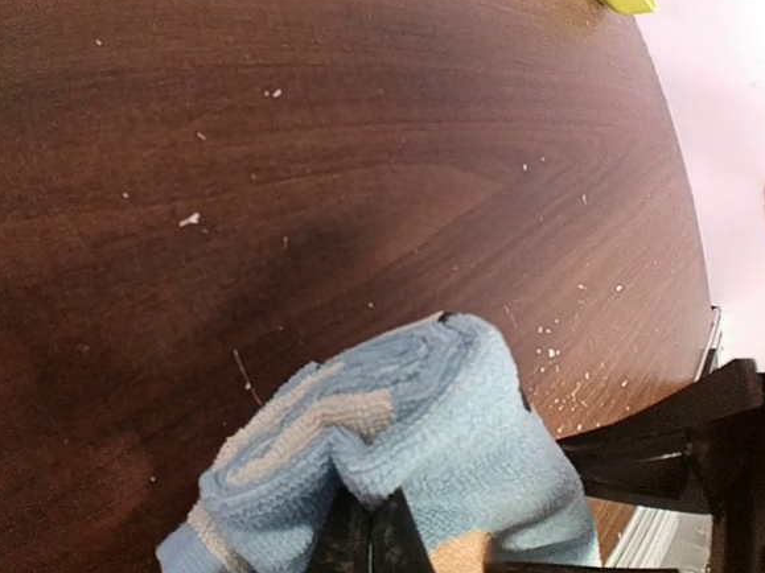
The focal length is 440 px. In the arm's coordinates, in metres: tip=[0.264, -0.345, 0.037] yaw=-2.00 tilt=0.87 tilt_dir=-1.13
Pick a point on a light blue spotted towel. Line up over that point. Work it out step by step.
Light blue spotted towel: at (416, 409)
Going straight down, the gripper lands at: (306, 473)
Offset right in the image ≈ -0.003 m
Offset up in the image ≈ 0.024 m
Image right, in the arm's axes = (cos(yaw), sin(yaw)) = (cos(-2.00), sin(-2.00)) = (-0.416, -0.909)
Image up, in the arm's axes = (-sin(yaw), cos(yaw)) = (0.909, -0.416)
Move = offset right × image right + offset up × image up = -0.003 × (-0.416, -0.909) + 0.024 × (0.909, -0.416) = (0.023, -0.007) m
New position = tip + move = (0.264, -0.345) + (0.023, -0.007) = (0.287, -0.352) m
Length of the move = √(0.023² + (-0.007)²) = 0.024 m
Lined up before the move (within 0.02 m)? 0.024 ≥ 0.02, so no
